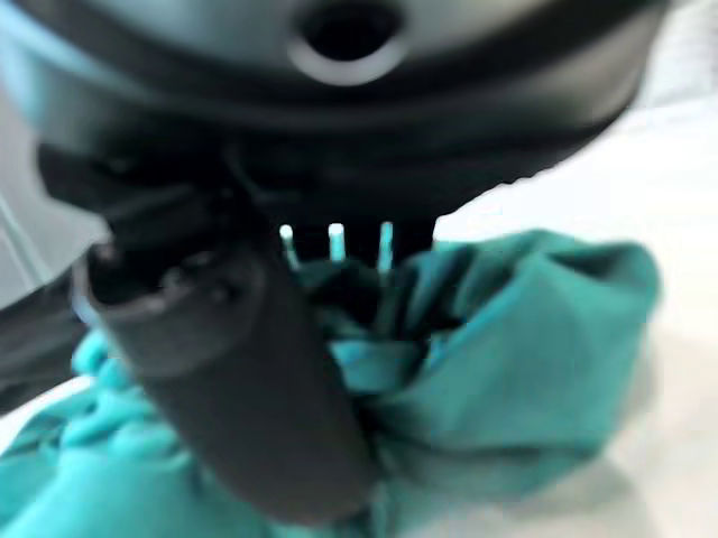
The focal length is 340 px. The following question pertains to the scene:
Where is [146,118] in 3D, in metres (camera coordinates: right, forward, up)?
(-0.030, 0.049, 0.023)

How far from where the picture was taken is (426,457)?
88 millimetres

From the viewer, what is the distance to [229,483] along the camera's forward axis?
70 mm

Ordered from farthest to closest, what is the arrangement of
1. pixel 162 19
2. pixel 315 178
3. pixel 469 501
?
pixel 469 501, pixel 315 178, pixel 162 19

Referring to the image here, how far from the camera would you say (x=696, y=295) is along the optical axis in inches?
4.50

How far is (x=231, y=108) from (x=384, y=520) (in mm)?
98

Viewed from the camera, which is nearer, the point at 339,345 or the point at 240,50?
the point at 240,50

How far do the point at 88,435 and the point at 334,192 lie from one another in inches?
4.48

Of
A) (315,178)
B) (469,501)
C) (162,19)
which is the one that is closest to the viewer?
(162,19)

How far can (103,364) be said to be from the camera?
126 millimetres

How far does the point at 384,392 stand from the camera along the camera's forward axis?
0.277 ft

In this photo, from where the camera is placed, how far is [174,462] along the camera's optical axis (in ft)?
0.34

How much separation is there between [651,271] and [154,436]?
0.16m

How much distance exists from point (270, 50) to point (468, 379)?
0.08m

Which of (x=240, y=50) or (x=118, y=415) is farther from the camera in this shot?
(x=118, y=415)

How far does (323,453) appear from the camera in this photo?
0.07m

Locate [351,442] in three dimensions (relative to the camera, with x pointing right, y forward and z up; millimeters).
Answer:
(-1, 73, -35)

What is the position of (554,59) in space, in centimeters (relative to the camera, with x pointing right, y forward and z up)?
(2.6, 4.5, 2.9)

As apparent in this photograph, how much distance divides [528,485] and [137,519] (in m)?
0.11

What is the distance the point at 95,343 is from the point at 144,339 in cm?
12.9

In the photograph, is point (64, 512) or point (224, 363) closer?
point (224, 363)

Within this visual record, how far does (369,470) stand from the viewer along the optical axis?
0.08 metres

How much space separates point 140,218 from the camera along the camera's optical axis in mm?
55
